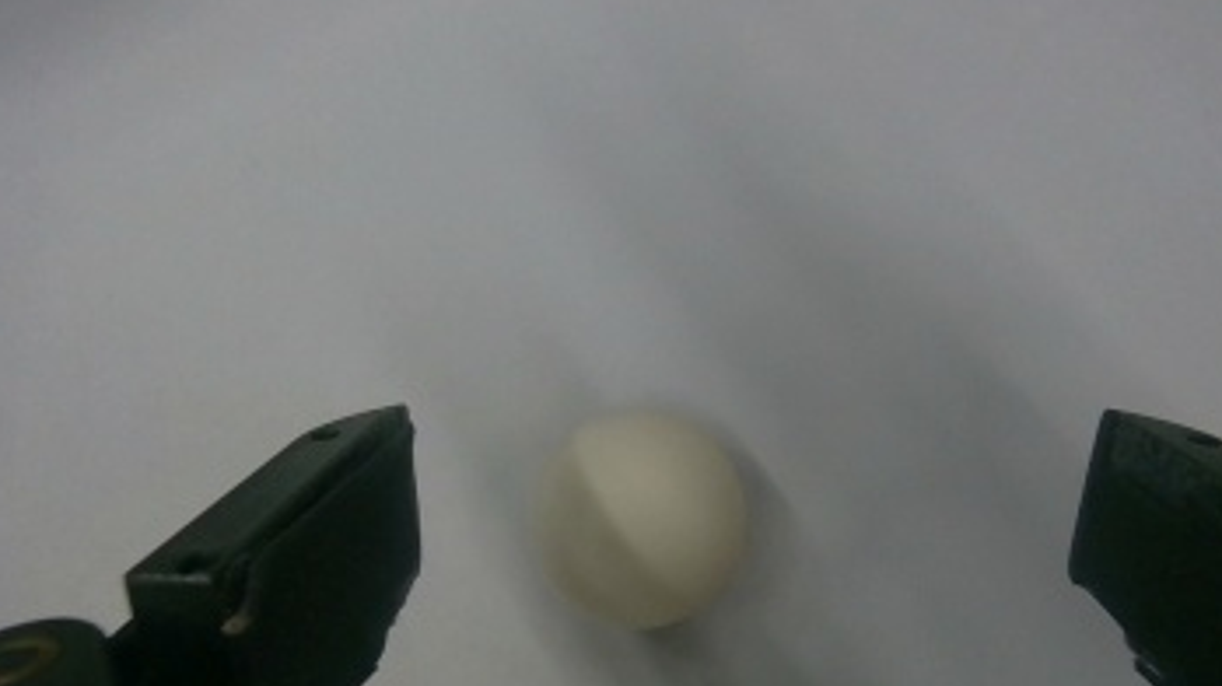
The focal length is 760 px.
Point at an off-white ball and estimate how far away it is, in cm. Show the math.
Pixel: (639, 512)
Endpoints: (642, 414), (642, 628)
Apparent span = 628 - 414 = 214 px
Physical span: about 3.7 cm
Depth = focal length * physical span / apparent span = 760 * 3.7 / 214 = 13.1 cm
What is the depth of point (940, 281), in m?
0.18
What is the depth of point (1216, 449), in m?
0.07
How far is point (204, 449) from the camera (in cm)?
16.5
